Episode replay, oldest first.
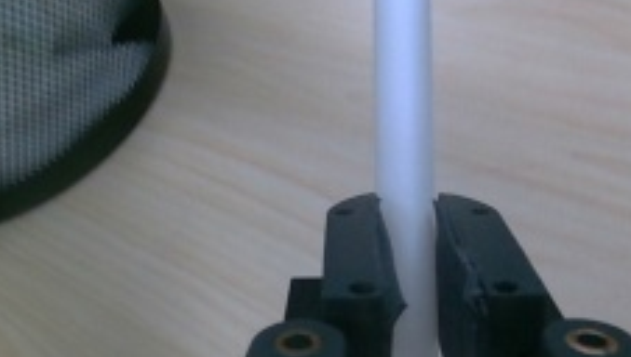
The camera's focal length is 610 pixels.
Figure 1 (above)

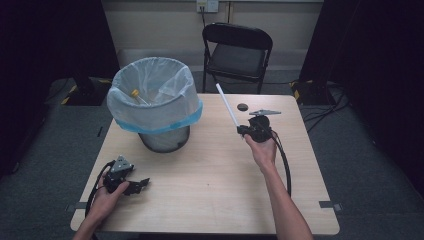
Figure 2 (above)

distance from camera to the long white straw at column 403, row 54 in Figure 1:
105 millimeters
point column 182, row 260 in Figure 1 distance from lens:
242 millimeters
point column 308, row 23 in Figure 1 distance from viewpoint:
317 millimeters
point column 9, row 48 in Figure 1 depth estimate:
260 millimeters
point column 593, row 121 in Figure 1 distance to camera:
239 millimeters
